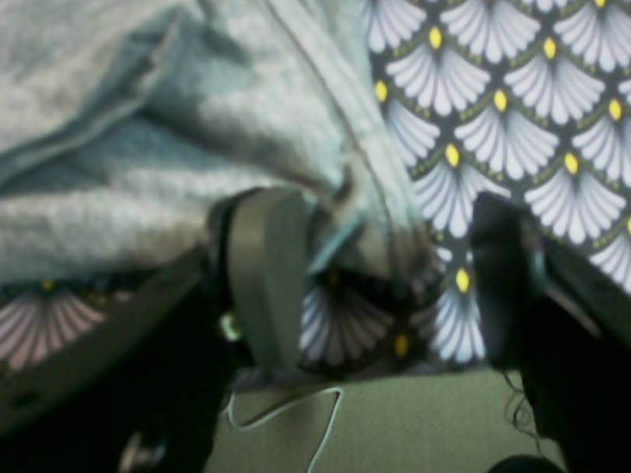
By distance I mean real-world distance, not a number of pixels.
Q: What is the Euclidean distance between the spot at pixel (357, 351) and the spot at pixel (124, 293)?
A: The actual distance between the spot at pixel (357, 351) and the spot at pixel (124, 293) is close to 6.3cm.
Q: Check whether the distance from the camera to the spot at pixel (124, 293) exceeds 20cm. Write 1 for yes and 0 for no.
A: 0
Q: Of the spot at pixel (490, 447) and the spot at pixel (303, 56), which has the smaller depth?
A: Of the spot at pixel (490, 447) and the spot at pixel (303, 56), the lower depth value goes to the spot at pixel (303, 56).
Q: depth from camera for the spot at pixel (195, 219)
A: In camera coordinates, the spot at pixel (195, 219) has a depth of 11.5cm.
